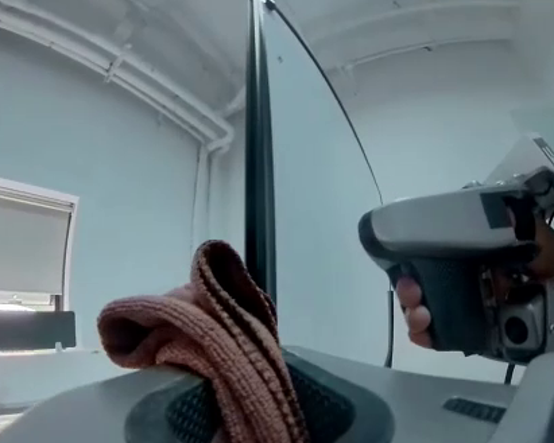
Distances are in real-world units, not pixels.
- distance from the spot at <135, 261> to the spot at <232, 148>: 5.4 feet
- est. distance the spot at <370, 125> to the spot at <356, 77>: 2.3 feet
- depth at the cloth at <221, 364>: 0.2 feet
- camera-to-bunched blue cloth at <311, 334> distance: Not in view
